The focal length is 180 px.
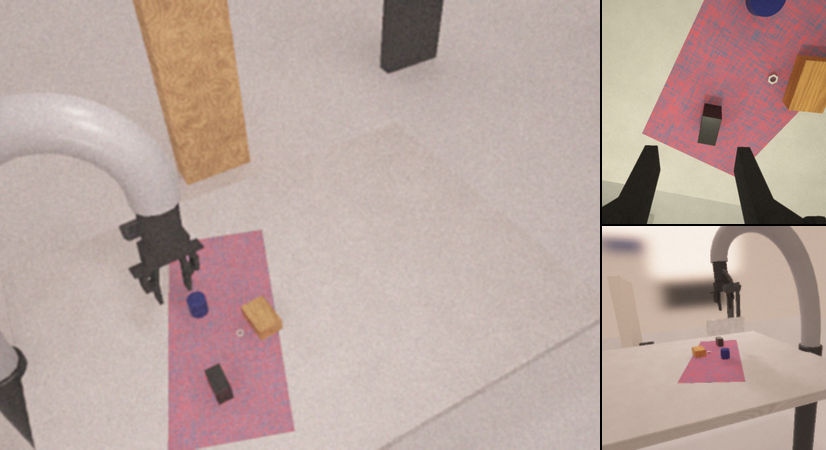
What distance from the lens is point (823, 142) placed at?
1.065 feet

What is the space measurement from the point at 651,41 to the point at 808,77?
0.22 metres

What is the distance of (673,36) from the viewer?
0.24 m

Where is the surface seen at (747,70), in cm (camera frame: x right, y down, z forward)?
(4.8, -6.1, 26.5)

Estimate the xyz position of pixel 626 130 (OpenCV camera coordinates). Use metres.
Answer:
(-0.163, 0.034, 0.324)

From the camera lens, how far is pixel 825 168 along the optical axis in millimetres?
353

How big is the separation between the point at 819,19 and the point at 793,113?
135 millimetres

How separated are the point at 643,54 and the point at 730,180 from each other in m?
0.29

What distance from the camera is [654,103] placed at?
295mm

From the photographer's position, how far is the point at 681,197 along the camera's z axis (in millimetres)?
1489

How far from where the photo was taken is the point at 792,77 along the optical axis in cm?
26.1

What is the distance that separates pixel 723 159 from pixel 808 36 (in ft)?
0.80

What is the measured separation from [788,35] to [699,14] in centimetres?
12.0

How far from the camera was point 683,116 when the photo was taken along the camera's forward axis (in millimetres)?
306

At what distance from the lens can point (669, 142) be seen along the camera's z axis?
0.33 metres

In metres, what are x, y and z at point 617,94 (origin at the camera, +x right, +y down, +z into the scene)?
(-0.161, -0.029, 0.289)

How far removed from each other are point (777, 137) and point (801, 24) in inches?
7.04

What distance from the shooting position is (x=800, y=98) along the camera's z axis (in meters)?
0.25
